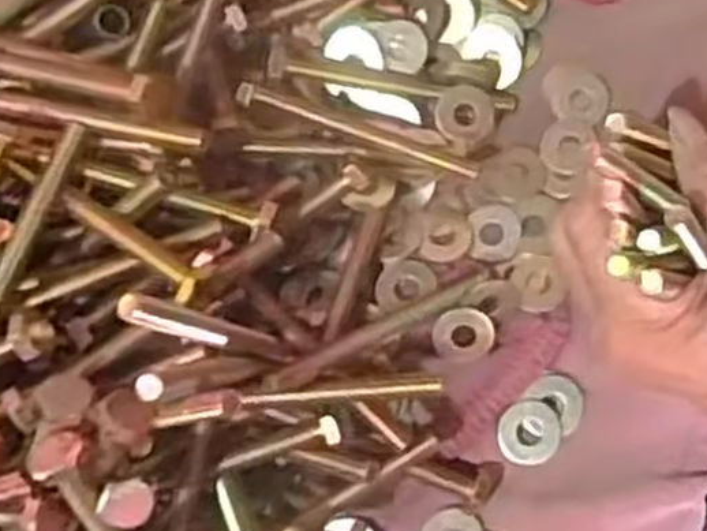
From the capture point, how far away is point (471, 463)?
0.417m

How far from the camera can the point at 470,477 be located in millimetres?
409

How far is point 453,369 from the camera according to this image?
426mm

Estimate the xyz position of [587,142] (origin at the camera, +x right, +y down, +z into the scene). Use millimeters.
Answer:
(101, -53, 440)

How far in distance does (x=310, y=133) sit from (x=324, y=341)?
9.5 cm

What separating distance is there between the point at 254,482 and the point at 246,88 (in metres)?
0.159

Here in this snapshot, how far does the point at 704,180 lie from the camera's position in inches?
13.97

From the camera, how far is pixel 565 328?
0.419 m

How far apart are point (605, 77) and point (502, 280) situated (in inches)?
4.11

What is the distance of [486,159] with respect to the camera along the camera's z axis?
17.72 inches

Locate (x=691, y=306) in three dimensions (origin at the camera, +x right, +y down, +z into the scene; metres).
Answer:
(0.114, 0.014, 0.341)

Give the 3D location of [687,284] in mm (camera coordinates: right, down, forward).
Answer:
(115, 7, 349)

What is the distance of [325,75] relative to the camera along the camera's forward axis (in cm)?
44.9

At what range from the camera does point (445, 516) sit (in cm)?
41.5

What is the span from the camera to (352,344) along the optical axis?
39.8 centimetres
